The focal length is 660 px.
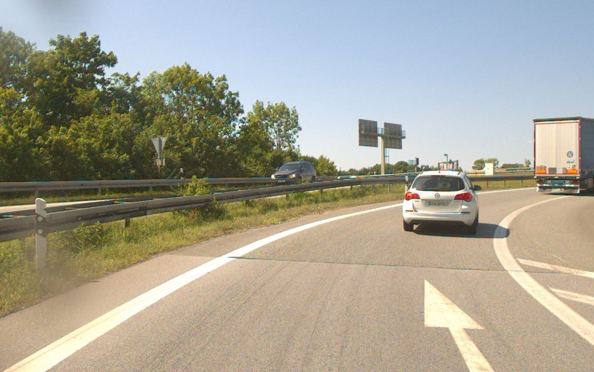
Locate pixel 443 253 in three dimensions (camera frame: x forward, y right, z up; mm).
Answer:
(12383, 2727, -1200)

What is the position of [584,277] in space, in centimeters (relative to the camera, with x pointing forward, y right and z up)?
(1004, 433, -131)

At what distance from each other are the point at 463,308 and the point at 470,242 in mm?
7609

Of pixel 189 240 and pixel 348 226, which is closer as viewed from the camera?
pixel 189 240

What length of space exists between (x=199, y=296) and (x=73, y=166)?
25.4m

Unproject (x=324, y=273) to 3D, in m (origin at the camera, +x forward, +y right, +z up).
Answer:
(9.71, 0.41, -1.21)

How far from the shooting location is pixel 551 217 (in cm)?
2223

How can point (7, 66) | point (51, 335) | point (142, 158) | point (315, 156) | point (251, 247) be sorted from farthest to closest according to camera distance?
point (315, 156) → point (142, 158) → point (7, 66) → point (251, 247) → point (51, 335)

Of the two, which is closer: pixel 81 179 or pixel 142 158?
pixel 81 179

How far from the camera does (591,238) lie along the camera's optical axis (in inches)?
622

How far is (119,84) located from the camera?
4635 cm

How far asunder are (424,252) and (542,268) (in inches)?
87.5

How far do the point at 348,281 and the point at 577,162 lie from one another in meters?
29.8

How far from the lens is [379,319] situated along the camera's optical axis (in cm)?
693

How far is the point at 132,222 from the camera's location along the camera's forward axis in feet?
48.2

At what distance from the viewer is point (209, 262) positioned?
34.1 ft

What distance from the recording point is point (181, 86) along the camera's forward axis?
51.4 meters

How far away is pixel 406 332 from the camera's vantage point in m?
6.38

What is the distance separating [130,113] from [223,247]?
32.0 metres

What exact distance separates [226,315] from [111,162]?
27540mm

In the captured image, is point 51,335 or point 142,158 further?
point 142,158

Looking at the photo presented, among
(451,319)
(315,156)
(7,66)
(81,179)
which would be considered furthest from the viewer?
(315,156)

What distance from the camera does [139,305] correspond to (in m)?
7.20
